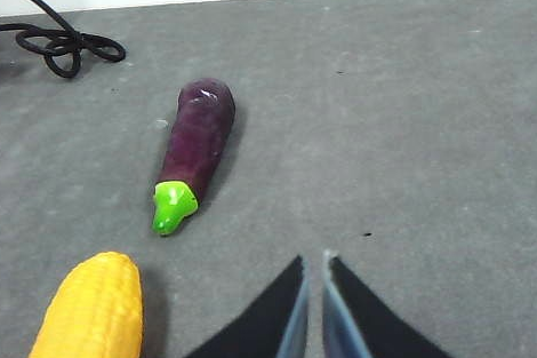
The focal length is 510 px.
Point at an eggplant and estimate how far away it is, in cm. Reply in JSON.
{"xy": [206, 106], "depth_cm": 37.9}
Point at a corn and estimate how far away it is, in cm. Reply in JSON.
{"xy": [91, 323], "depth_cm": 21.7}
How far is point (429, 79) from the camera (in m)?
0.488
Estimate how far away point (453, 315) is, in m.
0.262
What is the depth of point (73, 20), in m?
0.685
